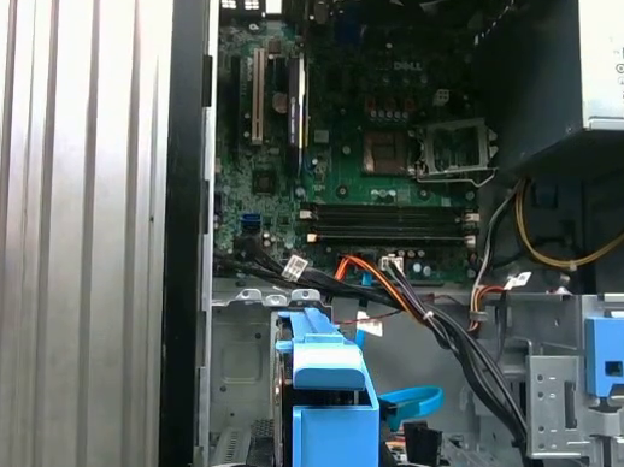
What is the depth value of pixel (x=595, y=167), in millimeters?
It's 409 mm away.

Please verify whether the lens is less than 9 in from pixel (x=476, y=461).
No

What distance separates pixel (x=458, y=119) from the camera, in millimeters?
458 mm, roughly.

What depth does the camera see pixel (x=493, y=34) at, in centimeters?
It's 44.6 cm away.

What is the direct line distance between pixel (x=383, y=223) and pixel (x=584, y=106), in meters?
Approximately 0.177 m.

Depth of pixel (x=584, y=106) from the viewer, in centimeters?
Roughly 31.9 cm.

